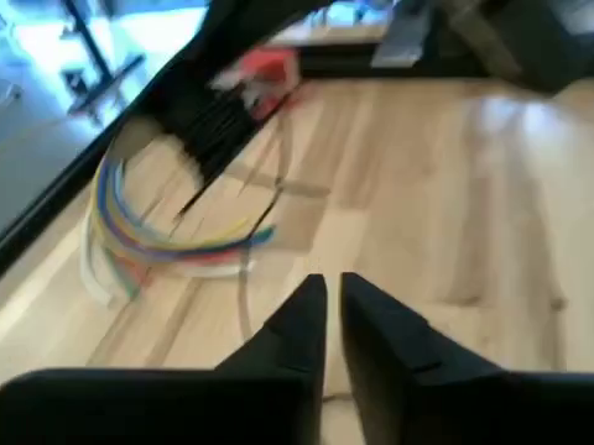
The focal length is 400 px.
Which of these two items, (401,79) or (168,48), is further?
(168,48)

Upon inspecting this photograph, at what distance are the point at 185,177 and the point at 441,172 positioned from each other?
10.07 inches

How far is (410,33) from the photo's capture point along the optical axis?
1.697 ft

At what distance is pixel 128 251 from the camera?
344 mm

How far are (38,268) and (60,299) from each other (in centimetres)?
5.4

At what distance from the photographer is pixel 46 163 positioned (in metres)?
2.190

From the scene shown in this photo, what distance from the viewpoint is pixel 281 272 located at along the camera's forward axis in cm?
31.4

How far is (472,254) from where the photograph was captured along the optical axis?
0.297 m

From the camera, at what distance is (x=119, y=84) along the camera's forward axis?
279.6 cm

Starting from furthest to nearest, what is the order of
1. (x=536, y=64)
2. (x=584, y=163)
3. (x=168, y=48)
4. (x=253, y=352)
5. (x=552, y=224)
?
(x=168, y=48) → (x=584, y=163) → (x=552, y=224) → (x=536, y=64) → (x=253, y=352)

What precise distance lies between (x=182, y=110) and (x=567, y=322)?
25.6 cm

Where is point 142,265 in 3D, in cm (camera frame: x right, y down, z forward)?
(-13.2, 3.7, 33.8)

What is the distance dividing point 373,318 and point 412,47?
19.31 inches

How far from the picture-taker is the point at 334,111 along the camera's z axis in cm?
46.4

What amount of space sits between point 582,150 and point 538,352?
0.695 ft

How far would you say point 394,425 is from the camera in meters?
0.064

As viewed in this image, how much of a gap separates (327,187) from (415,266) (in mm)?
118

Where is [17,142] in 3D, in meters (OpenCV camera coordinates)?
(-1.737, -0.496, 2.430)

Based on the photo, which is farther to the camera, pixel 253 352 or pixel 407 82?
pixel 407 82

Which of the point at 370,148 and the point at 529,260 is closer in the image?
the point at 529,260

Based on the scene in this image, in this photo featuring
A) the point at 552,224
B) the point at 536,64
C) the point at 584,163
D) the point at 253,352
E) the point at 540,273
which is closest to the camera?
the point at 253,352

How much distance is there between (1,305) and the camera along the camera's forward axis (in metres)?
0.334

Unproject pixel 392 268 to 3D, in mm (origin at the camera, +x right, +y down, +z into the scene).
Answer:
(71, 35, 299)
